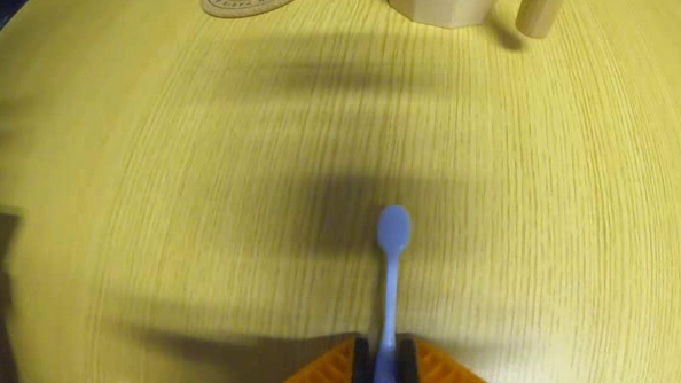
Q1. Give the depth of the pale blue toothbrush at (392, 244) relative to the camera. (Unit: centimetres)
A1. ~15.2cm

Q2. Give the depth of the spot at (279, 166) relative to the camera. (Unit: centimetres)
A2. ~18.0cm

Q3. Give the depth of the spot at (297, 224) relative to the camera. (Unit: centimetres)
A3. ~16.8cm

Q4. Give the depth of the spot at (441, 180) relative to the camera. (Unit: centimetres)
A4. ~16.7cm

